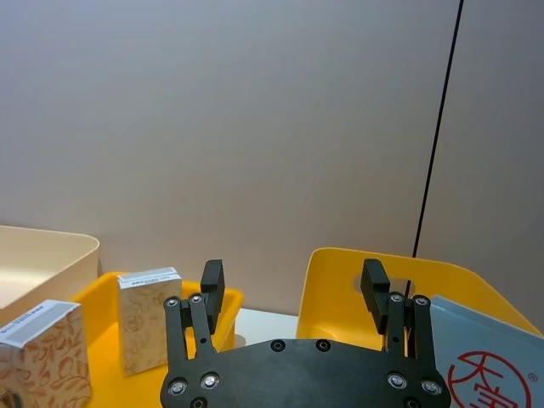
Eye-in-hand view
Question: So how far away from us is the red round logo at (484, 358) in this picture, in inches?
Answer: 7 in.

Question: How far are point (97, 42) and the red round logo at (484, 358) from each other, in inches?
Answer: 21 in.

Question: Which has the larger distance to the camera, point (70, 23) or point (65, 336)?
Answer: Point (70, 23).

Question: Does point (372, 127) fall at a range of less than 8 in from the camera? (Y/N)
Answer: N.

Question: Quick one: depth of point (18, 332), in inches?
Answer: 10 in.

